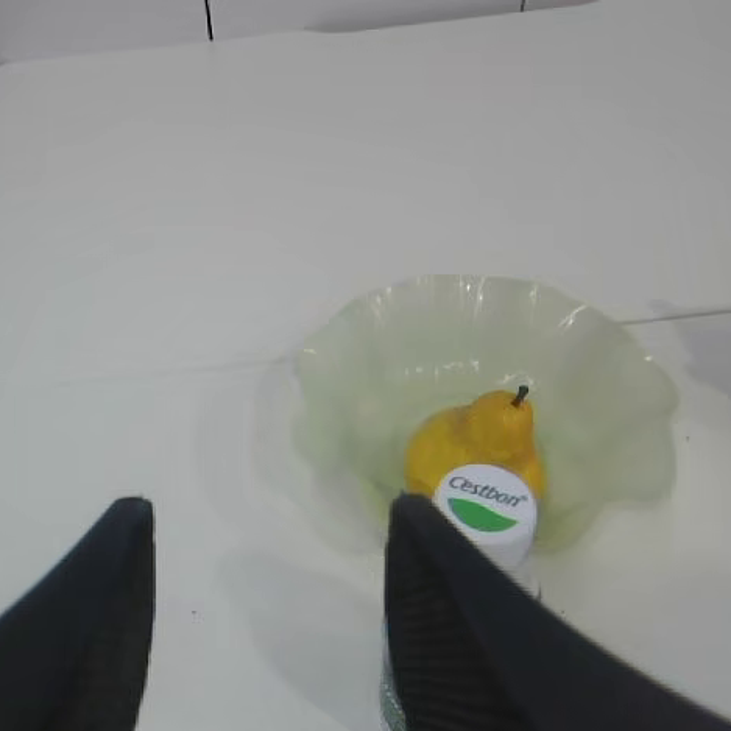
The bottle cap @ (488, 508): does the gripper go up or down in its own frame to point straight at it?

Down

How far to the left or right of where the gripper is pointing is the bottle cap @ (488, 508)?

Right 7.2cm

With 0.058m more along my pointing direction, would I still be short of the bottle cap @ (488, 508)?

Yes

